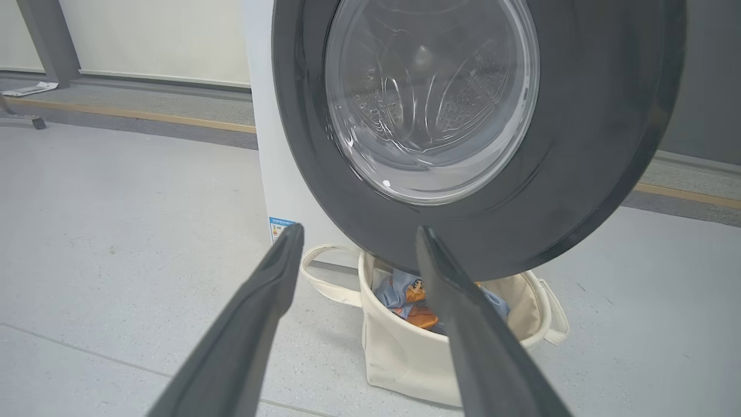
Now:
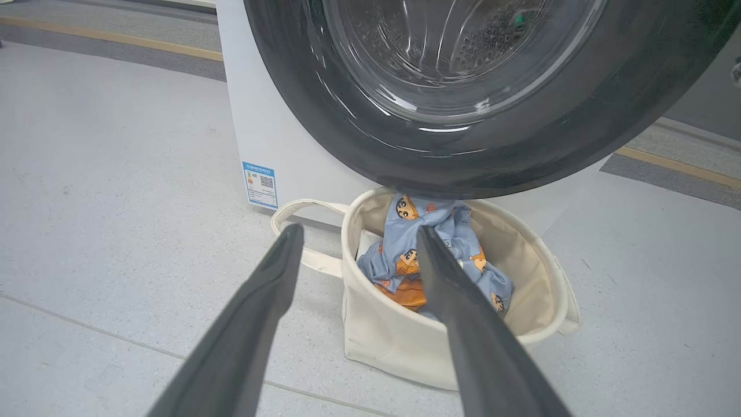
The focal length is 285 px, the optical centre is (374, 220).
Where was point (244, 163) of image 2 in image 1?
[270, 218]
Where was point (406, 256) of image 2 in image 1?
[413, 285]
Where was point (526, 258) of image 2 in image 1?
[515, 282]
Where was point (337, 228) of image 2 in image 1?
[354, 268]
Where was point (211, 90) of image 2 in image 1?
[235, 157]
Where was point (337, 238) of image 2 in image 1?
[354, 277]
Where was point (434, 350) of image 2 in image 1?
[444, 367]
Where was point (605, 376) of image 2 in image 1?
[609, 389]
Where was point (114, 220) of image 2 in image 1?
[157, 274]
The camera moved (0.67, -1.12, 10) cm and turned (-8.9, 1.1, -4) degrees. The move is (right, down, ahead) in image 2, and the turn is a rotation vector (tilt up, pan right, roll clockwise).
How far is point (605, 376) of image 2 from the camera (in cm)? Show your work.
Same point in image 1: (609, 389)
Lens distortion: too large to triangulate
Depth: about 56.3 cm
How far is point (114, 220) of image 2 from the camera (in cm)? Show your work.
Same point in image 1: (157, 274)
Lens distortion: too large to triangulate
Depth: about 62.2 cm
